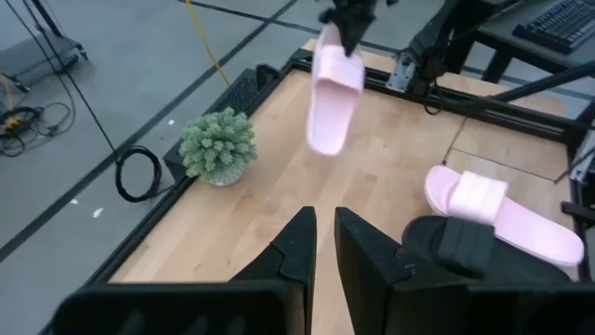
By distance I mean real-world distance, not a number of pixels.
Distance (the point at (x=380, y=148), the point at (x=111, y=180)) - 162 centimetres
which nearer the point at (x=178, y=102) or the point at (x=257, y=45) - The point at (x=178, y=102)
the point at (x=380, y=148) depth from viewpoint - 71 centimetres
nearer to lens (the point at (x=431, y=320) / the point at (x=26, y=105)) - The point at (x=431, y=320)
